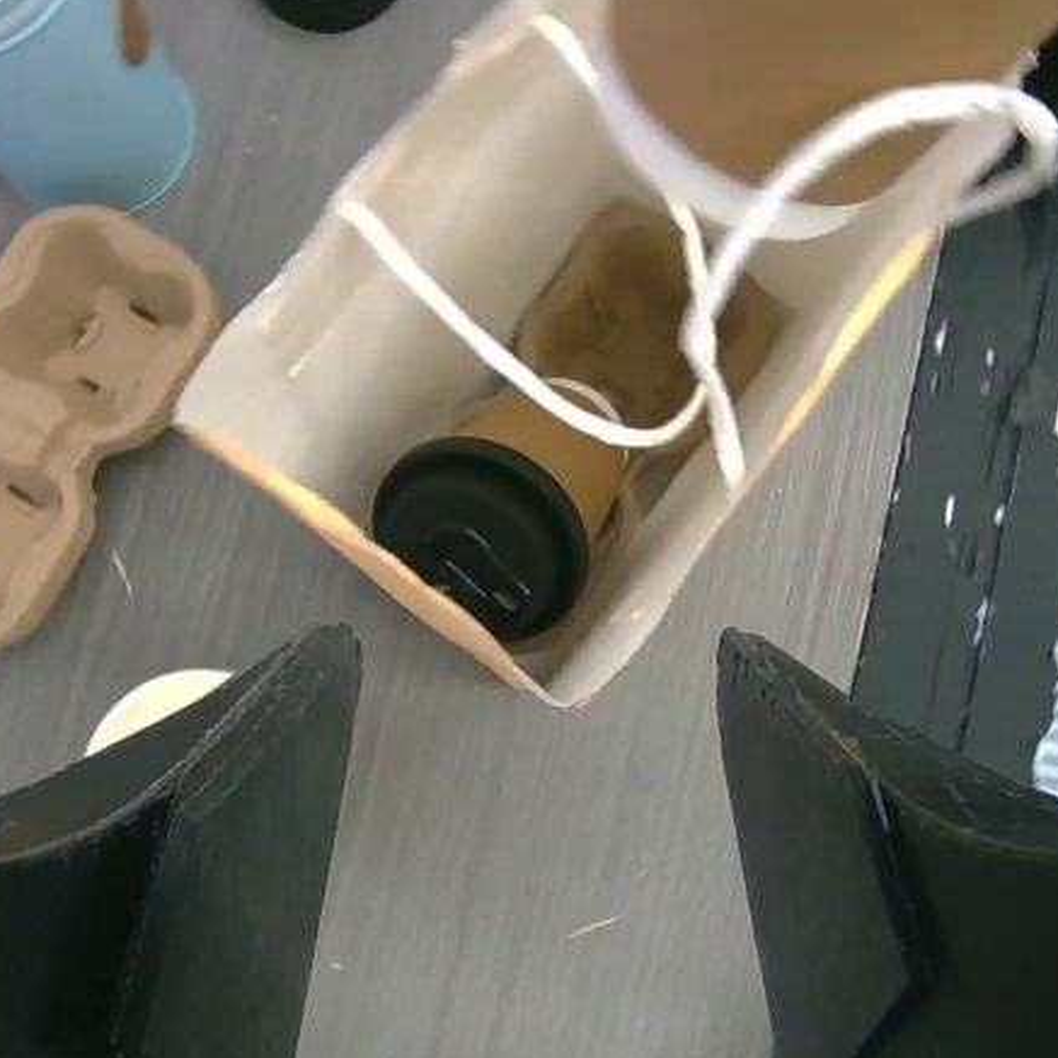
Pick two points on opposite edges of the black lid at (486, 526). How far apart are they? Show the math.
Actual span ~ 8.0 cm
Endpoints: (402, 459), (575, 596)
Span in pixels = sqrt((575 - 402)**2 + (596 - 459)**2) = 221 px
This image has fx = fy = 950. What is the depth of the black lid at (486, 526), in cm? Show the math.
Distance from the camera = focal length * actual span / span in pixels = 950 * 8.0 / 221 = 34.4 cm
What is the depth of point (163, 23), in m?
0.520
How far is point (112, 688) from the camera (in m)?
0.470
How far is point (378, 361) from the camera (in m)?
0.316
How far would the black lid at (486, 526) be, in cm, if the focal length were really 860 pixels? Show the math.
Distance from the camera = focal length * actual span / span in pixels = 860 * 8.0 / 221 = 31.1 cm
